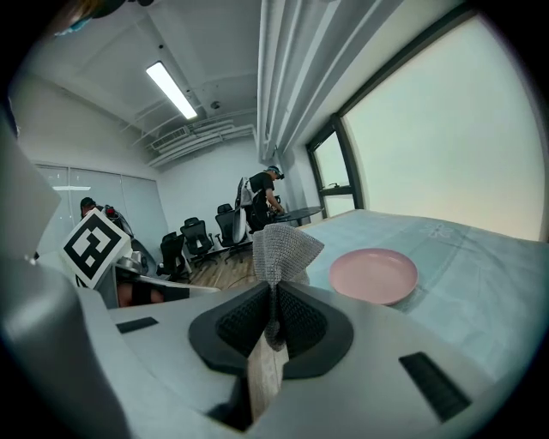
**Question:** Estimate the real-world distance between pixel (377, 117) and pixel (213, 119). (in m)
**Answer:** 3.02

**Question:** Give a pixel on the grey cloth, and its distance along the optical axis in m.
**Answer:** (283, 248), 0.12 meters

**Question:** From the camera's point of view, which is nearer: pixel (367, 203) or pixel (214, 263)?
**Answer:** pixel (367, 203)

